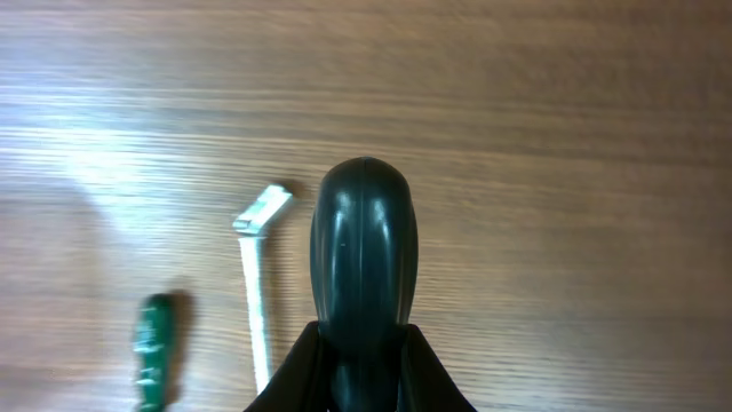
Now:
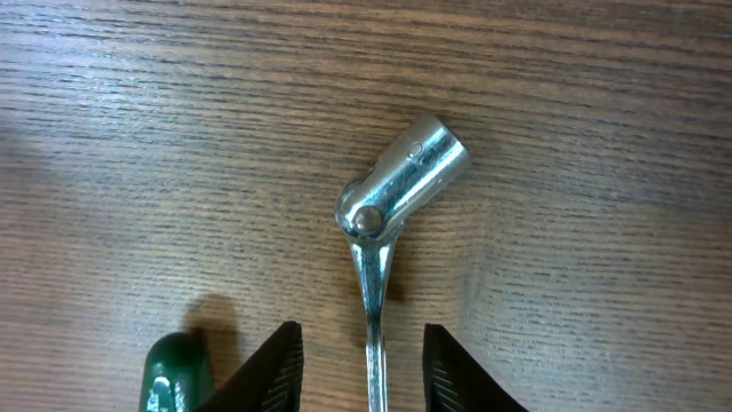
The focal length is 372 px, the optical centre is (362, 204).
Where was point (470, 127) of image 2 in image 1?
[299, 185]
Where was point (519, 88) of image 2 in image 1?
[318, 167]
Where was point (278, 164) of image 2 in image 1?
[213, 205]
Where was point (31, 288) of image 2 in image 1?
[84, 276]
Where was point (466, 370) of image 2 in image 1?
on the gripper
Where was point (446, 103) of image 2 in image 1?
[287, 175]
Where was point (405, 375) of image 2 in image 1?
[280, 318]
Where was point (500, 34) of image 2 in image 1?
[307, 145]
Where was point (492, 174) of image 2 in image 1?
[311, 206]
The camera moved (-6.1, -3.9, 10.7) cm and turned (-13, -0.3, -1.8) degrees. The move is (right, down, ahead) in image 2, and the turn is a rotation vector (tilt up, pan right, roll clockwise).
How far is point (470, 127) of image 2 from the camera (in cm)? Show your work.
In image 1: (299, 185)
Lens distortion: small
With the camera's turn undone = (299, 185) rotated by (13, 0.3, 1.8) degrees = (301, 96)
Disparity in x = 301 - 470 = -169 px
Pixels from centre = 301 - 362 = -61 px
Depth = (focal length · move right - pixels from centre · move ahead) / disparity = (372 · (-6.1) - (-61) · 10.7) / (-169) = (-2269.2 - (-652.7)) / (-169) = -1616.5 / (-169) = 9.6 cm
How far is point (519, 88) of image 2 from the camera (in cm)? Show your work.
In image 1: (318, 167)
Lens distortion: small
With the camera's turn undone = (318, 167) rotated by (13, 0.3, 1.8) degrees = (320, 77)
Disparity in x = 320 - 519 = -199 px
Pixels from centre = 320 - 362 = -42 px
Depth = (focal length · move right - pixels from centre · move ahead) / disparity = (372 · (-6.1) - (-42) · 10.7) / (-199) = (-2269.2 - (-449.4)) / (-199) = -1819.8 / (-199) = 9.1 cm
